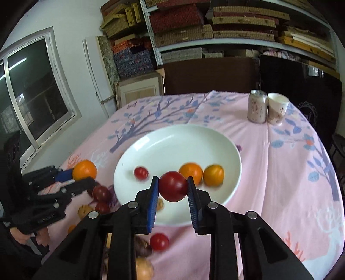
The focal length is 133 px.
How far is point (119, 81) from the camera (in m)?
1.334
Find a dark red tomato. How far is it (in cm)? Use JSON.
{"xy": [173, 186], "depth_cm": 11.1}
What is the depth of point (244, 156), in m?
0.266
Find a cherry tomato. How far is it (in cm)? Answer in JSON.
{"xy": [141, 173], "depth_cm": 25.6}
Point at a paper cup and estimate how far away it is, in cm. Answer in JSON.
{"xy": [276, 109], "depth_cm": 28.1}
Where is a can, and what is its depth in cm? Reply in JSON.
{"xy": [257, 106], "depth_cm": 31.4}
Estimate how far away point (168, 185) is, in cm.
11.1
